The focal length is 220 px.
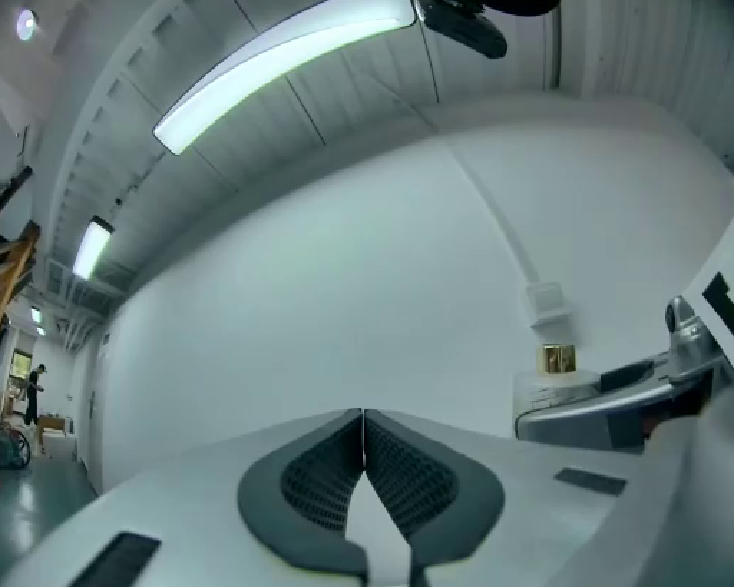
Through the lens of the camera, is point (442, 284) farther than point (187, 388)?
No

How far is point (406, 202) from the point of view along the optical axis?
0.73 metres

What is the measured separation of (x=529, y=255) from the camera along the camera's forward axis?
1.638 feet

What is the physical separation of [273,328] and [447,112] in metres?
1.37

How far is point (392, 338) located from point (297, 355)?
286mm

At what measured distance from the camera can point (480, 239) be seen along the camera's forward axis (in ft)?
1.87

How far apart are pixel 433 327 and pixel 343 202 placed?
0.62 meters

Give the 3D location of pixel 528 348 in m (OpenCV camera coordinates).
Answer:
(0.359, 0.119, 0.411)

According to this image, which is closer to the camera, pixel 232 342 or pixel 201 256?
pixel 232 342

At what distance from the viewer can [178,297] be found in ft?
3.51

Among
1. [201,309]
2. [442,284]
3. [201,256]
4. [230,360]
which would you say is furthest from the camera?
[201,256]

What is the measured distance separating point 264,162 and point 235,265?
795 millimetres

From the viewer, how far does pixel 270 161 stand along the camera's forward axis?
1.24 metres

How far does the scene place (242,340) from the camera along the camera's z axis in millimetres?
713

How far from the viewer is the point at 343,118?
1086mm

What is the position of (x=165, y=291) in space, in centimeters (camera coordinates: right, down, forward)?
(-141.3, -3.2, 120.0)

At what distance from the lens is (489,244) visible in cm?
55.3
